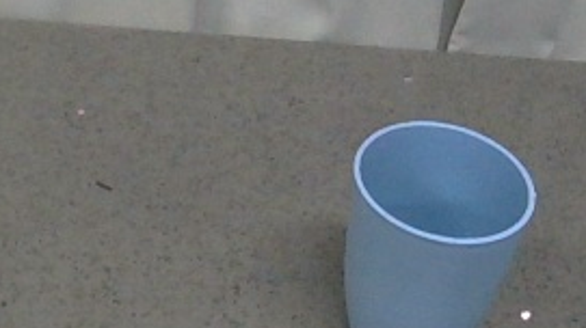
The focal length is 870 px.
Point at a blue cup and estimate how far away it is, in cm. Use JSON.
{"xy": [446, 197], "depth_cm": 41.6}
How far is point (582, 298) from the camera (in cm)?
46.1
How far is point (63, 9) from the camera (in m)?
0.654
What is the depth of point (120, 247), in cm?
46.8
